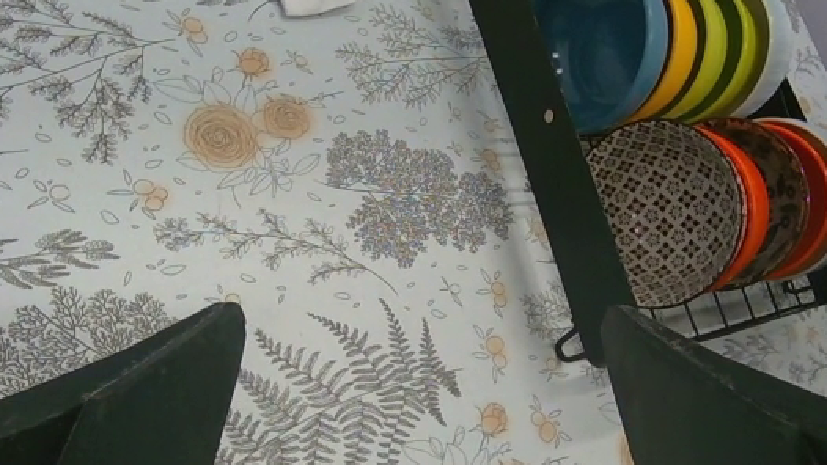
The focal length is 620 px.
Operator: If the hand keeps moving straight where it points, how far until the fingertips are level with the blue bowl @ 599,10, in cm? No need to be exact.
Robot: 31
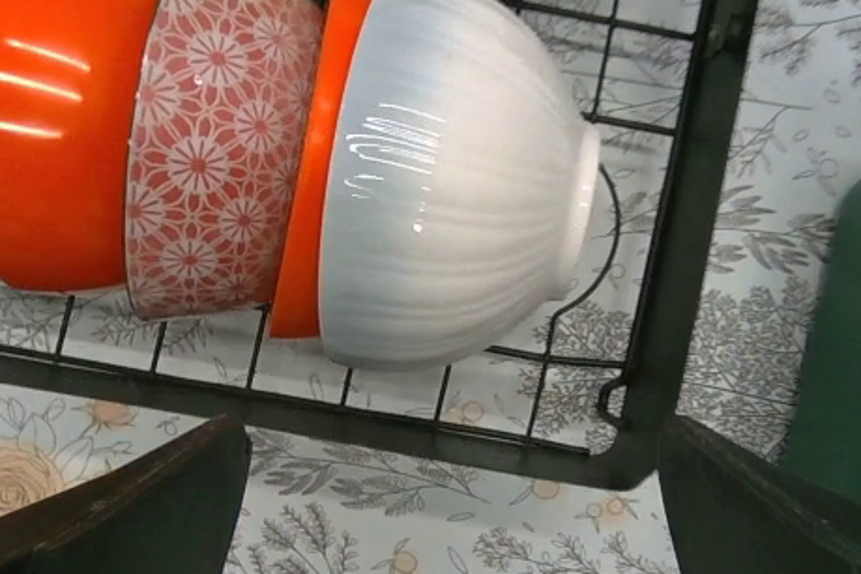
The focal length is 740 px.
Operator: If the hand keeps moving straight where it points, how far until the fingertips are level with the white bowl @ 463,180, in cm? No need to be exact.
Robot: 6
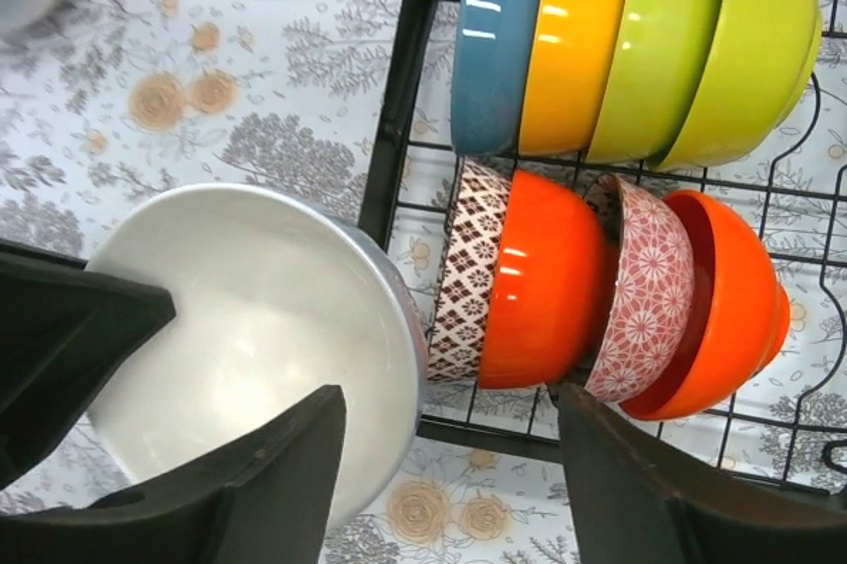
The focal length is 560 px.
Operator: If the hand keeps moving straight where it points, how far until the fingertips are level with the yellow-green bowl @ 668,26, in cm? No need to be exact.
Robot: 16
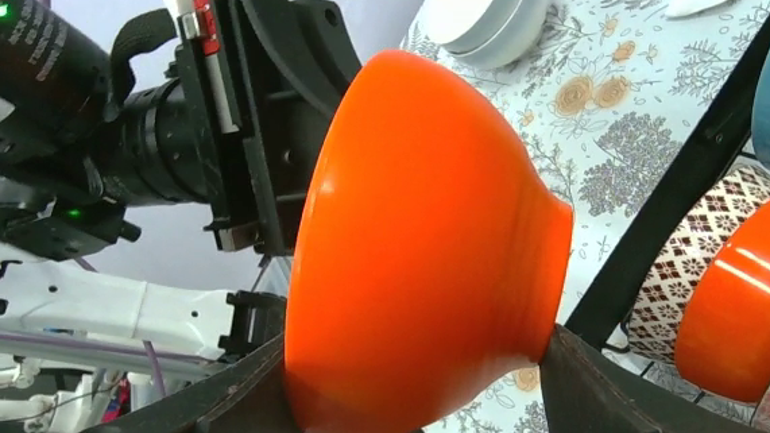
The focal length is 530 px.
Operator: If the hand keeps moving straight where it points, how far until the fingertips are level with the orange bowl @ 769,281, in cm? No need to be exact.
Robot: 5
